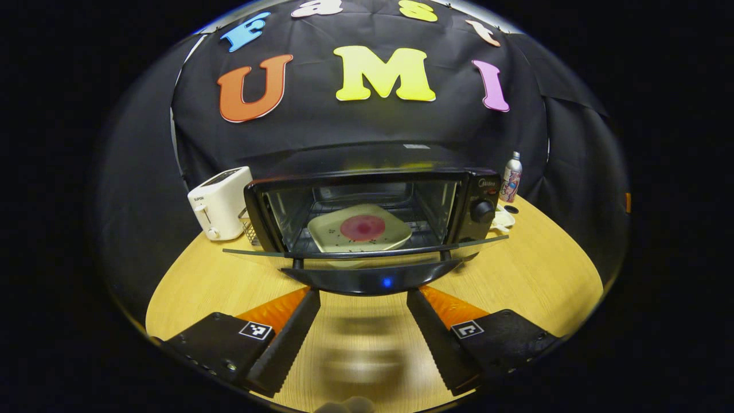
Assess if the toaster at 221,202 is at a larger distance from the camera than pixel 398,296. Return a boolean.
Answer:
True
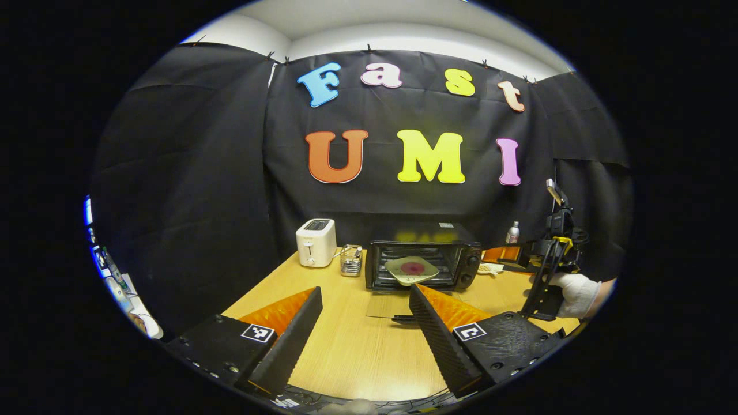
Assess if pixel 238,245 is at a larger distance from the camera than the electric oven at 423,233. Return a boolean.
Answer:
True
